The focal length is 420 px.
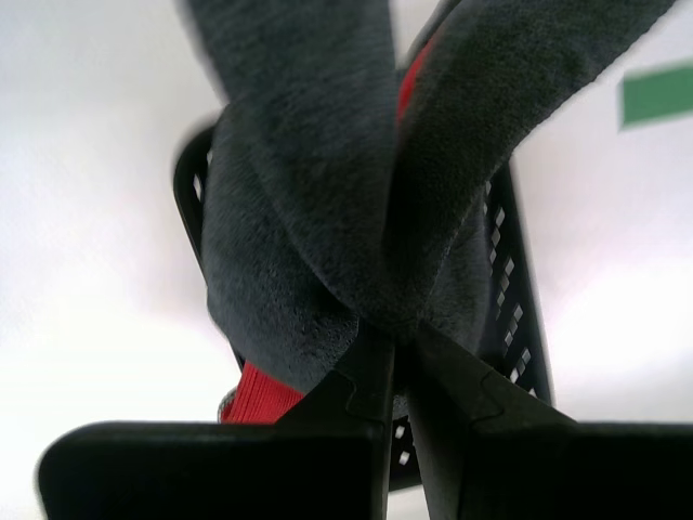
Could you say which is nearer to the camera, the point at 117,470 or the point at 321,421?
the point at 117,470

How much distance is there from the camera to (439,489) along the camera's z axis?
2.81 inches

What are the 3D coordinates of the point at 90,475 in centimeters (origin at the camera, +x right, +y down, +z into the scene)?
(-2.1, 1.8, 3.4)

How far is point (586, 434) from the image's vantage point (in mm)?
34

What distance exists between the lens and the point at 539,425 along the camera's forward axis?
0.06 m

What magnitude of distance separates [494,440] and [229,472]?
0.108ft

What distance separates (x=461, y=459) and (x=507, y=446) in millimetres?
16

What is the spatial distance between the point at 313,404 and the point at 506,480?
0.03 meters

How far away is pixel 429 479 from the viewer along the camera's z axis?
77 mm

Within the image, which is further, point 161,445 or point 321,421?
point 321,421

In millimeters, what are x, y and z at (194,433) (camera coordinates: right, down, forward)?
(-12, 14, 33)

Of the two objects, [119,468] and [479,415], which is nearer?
[119,468]

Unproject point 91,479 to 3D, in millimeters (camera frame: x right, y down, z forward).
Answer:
(-21, 18, 35)

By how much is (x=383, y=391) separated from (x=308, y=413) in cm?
1.3

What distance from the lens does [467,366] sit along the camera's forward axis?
7.4 centimetres

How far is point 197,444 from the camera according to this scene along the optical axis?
3.3 cm

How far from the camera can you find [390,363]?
0.247 ft

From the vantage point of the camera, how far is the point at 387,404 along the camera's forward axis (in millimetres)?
62

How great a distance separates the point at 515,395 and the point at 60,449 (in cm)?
5.7

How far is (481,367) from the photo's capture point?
7.3cm
